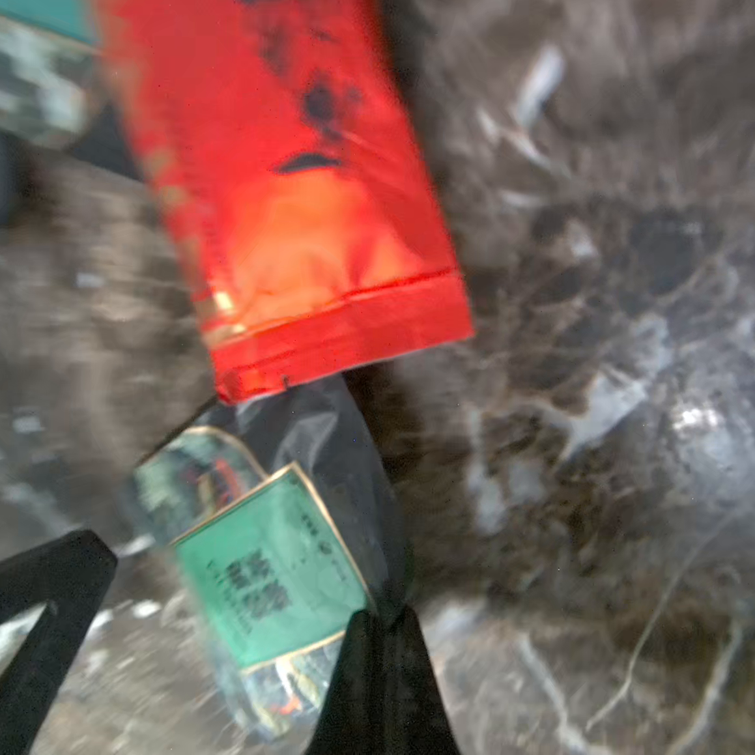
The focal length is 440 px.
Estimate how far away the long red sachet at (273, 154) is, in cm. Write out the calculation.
Real size: about 4.8 cm
Edge pixels: (156, 192), (405, 113)
Apparent size = sqrt((405 - 156)^2 + (192 - 113)^2) = 261 px
Depth = focal length * real size / apparent size = 440 * 4.8 / 261 = 8.1 cm
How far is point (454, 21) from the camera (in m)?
0.08
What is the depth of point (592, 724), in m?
0.10
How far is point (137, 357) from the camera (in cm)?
11.8
